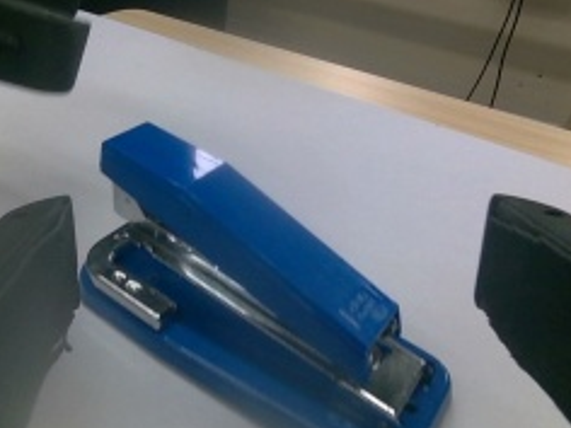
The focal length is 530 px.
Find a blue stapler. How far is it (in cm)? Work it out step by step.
Pixel: (211, 279)
Endpoints: (206, 385), (308, 232)
Span in pixels = √((308 − 206)² + (385 − 232)²) = 184 px
True span ≈ 5.9 cm
Depth = focal length × true span / span in pixels = 530 × 5.9 / 184 = 17.0 cm
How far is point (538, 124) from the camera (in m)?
0.38
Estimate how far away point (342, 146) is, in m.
0.30
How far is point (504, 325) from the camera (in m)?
0.09
